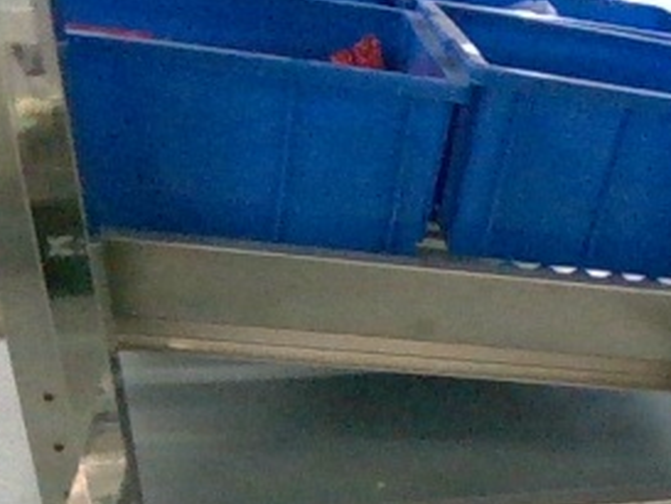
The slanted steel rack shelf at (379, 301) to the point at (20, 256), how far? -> 29.8 cm
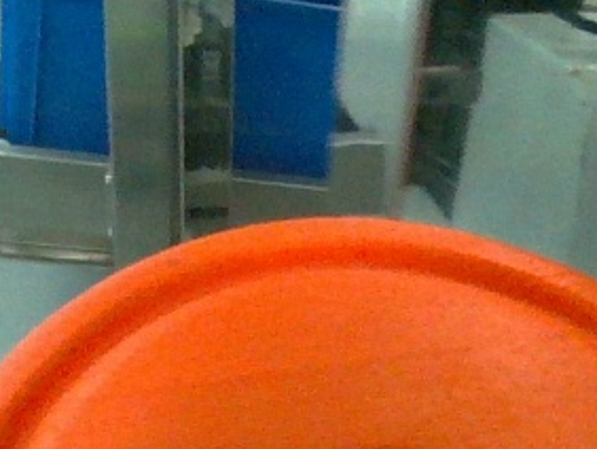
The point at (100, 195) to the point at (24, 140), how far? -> 9.6 cm
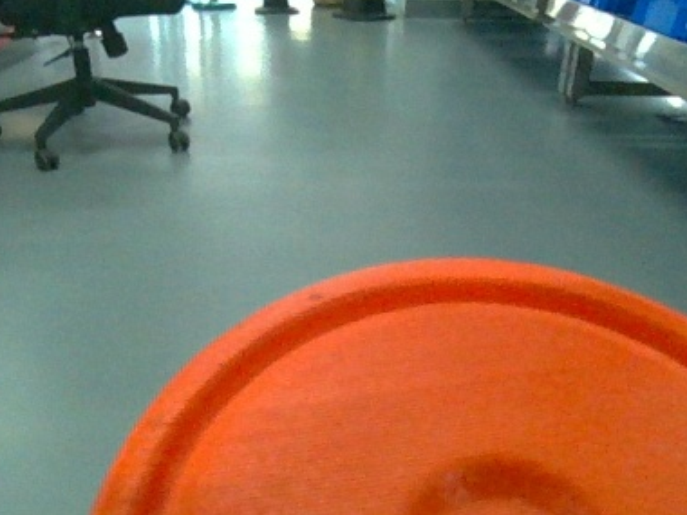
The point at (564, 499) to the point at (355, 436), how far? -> 2.5 cm
